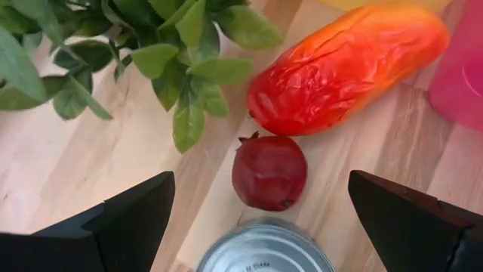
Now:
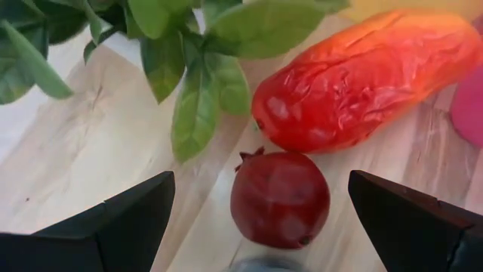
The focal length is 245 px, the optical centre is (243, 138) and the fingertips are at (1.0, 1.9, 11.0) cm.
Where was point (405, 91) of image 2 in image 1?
[366, 82]
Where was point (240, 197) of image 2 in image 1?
[237, 173]
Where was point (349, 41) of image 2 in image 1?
[320, 42]
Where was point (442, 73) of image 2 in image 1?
[403, 63]
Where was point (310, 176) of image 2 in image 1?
[291, 155]
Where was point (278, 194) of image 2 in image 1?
[263, 171]
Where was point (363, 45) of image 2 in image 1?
[331, 45]
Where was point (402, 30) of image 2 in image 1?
[366, 28]
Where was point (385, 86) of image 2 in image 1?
[349, 79]
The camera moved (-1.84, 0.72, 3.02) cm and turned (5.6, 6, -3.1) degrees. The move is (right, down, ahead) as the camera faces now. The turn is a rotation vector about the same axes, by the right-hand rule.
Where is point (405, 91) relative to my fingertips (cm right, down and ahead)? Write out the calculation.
Same point in image 1: (366, 82)
Lens distortion: small
Without the rotation = (366, 82) rotated by (-5.6, -6, 3.1) degrees = (336, 114)
Parallax in x = 336 - 405 = -69 px
Pixels from centre = 336 - 243 = 93 px
Depth = (focal length * move right - pixels from centre * move ahead) / parallax = (245 * (-1.84) - 93 * 3.02) / (-69) = (-450.8 - 280.86) / (-69) = -731.66 / (-69) = 10.6 cm
Right of the camera = (x - centre x) * depth / focal length = (405 - 243) * 10.6 / 245 = 7.0 cm
Down from the camera = (y - centre y) * depth / focal length = (91 - 138) * 10.6 / 245 = -2.0 cm
From the fingertips = (right, down, depth) - fingertips = (7.0, -2.0, 10.6) - (1.0, 1.9, 11.0) = (6.0, -3.9, -0.4) cm
Between the fingers? no
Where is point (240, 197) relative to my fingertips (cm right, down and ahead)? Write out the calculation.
Same point in image 1: (237, 173)
Lens distortion: small
Without the rotation = (237, 173) rotated by (-5.6, -6, 3.1) degrees = (208, 197)
Parallax in x = 208 - 240 = -32 px
Pixels from centre = 208 - 243 = -35 px
Depth = (focal length * move right - pixels from centre * move ahead) / parallax = (245 * (-1.84) - (-35) * 3.02) / (-32) = (-450.8 - (-105.7)) / (-32) = -345.1 / (-32) = 10.8 cm
Right of the camera = (x - centre x) * depth / focal length = (240 - 243) * 10.8 / 245 = -0.1 cm
Down from the camera = (y - centre y) * depth / focal length = (197 - 138) * 10.8 / 245 = 2.6 cm
From the fingertips = (right, down, depth) - fingertips = (-0.1, 2.6, 10.8) - (1.0, 1.9, 11.0) = (-1.1, 0.7, -0.2) cm
Between the fingers? yes
